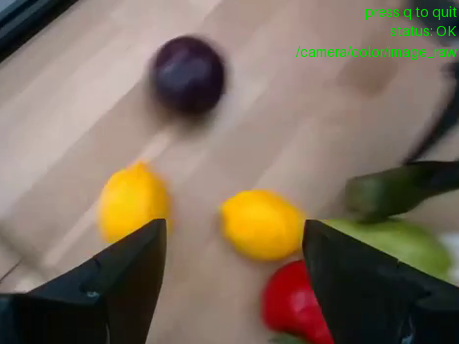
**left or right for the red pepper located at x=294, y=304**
right

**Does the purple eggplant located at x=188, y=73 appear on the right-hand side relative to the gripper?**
No.

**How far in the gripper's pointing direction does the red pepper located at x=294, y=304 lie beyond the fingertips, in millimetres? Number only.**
70

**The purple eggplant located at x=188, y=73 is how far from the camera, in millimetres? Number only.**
243

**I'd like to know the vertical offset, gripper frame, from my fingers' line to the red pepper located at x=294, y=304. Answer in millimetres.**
92 down

